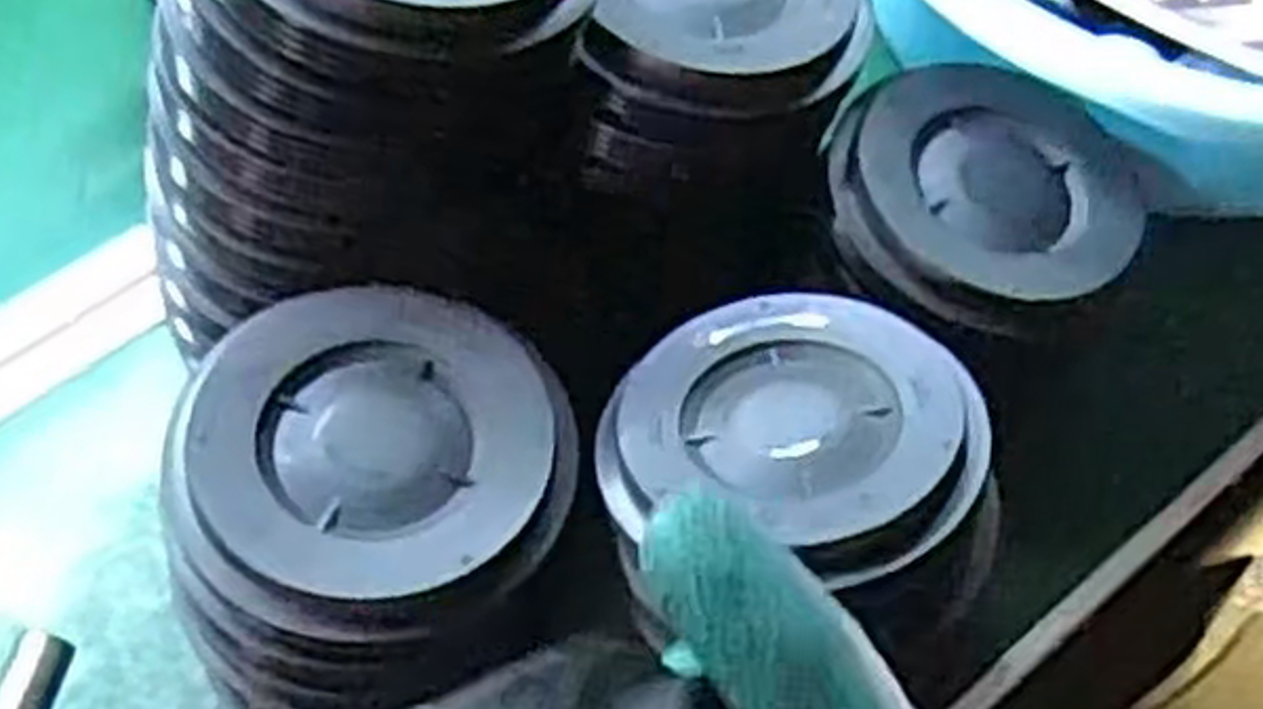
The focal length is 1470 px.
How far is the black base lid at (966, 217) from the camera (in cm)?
53.9
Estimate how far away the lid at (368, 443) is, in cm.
44.9
